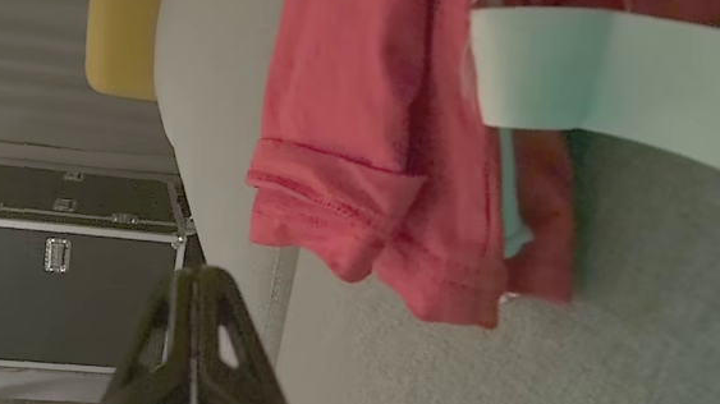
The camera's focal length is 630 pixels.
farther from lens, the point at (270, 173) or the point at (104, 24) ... the point at (104, 24)
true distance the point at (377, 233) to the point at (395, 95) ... 0.037 meters
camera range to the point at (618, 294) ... 0.171 meters
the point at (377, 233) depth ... 0.178 meters
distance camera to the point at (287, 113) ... 0.228 meters
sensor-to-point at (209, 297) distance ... 0.091 meters
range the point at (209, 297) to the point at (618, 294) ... 0.116 meters
